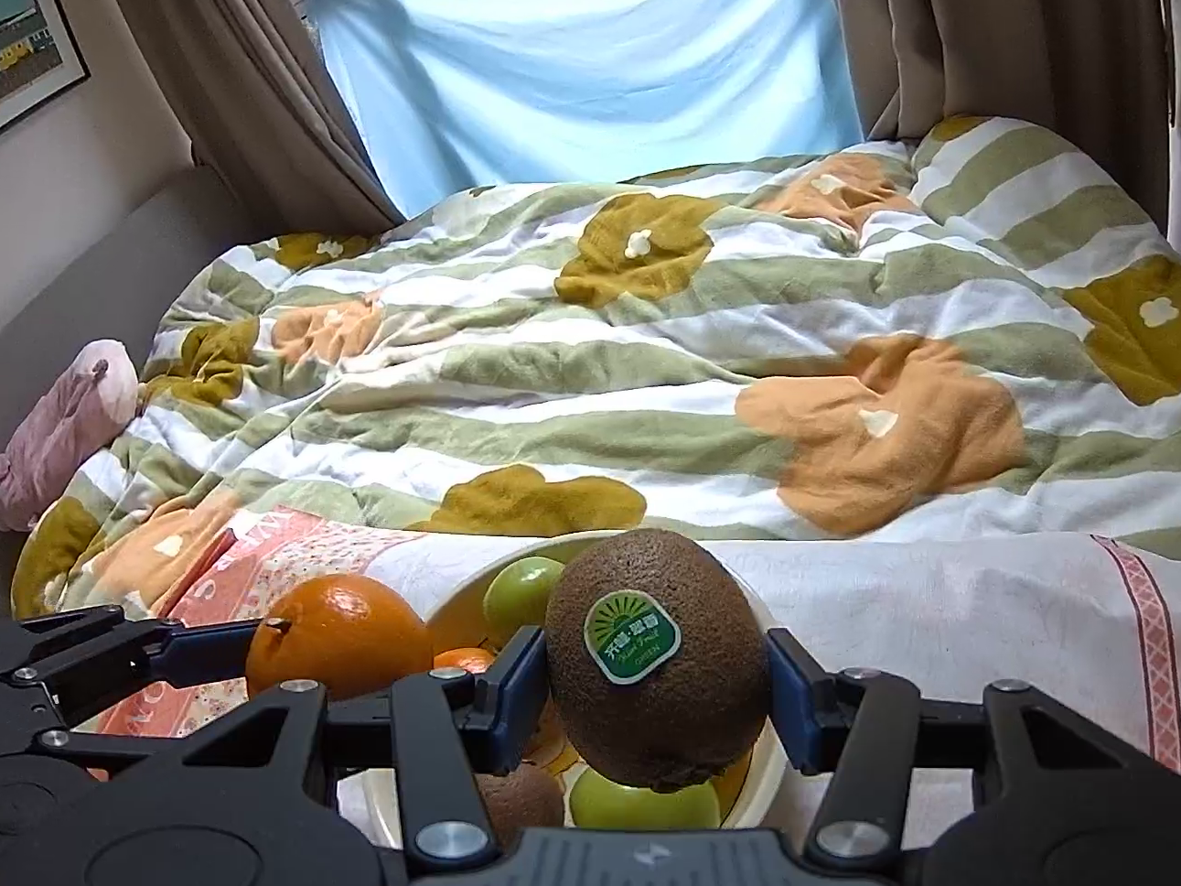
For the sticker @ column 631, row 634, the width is 1.6 centimetres.
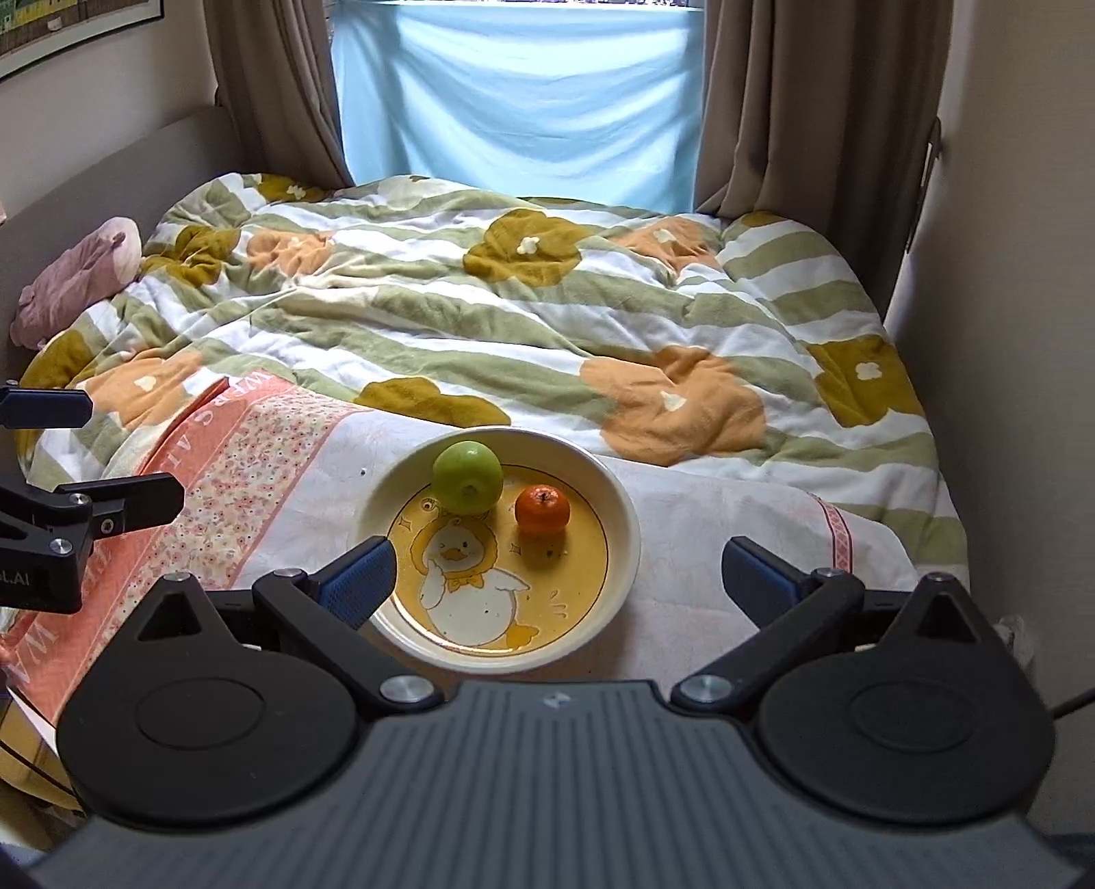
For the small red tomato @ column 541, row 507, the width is 3.9 centimetres.
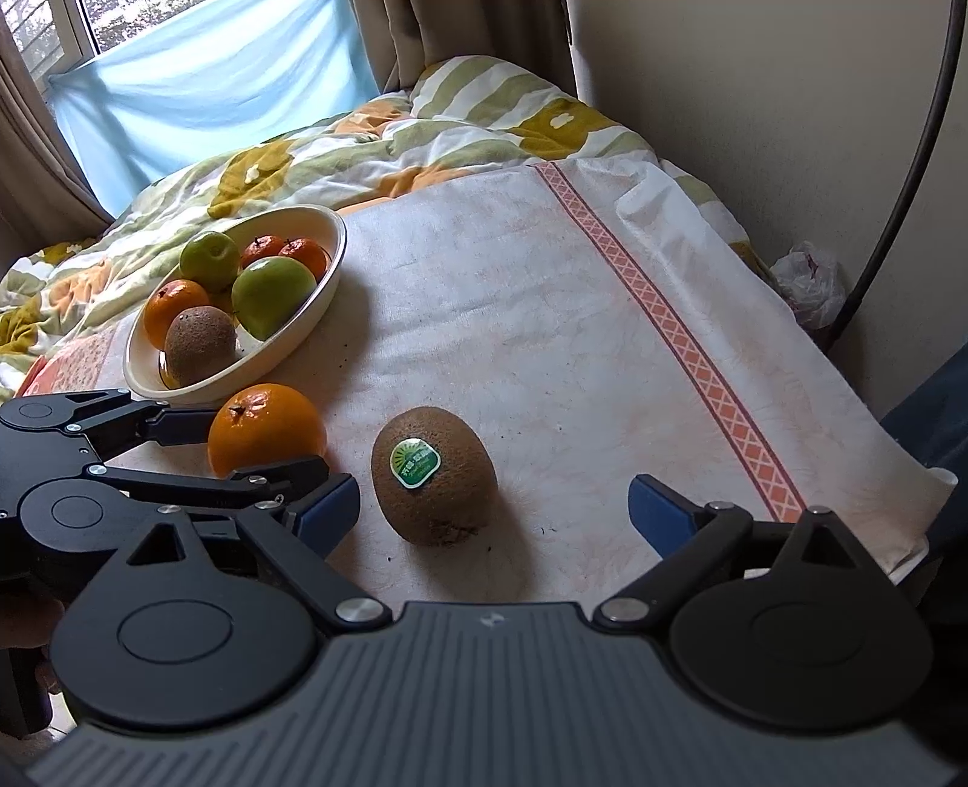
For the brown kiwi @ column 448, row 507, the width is 4.8 centimetres.
